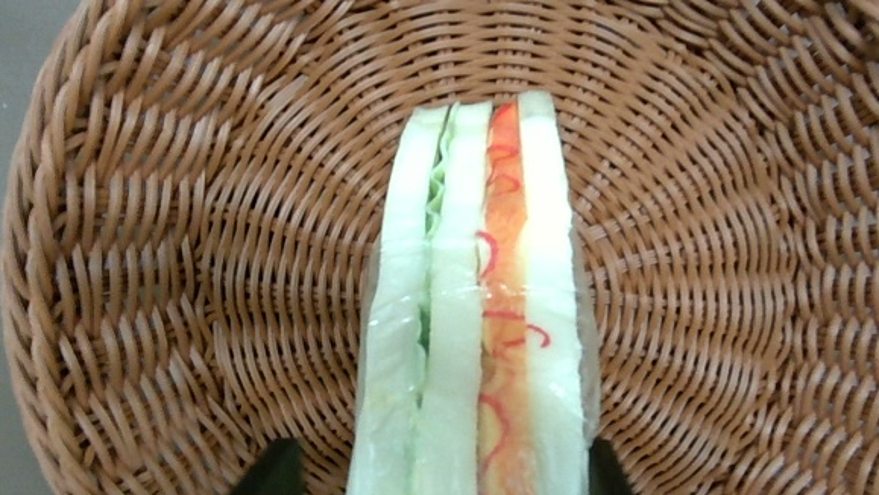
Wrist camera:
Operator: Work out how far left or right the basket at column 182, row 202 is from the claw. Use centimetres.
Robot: Close to 9 centimetres left.
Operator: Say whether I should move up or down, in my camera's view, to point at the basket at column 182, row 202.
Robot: Up, in the image.
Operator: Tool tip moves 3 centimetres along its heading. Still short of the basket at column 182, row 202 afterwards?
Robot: yes
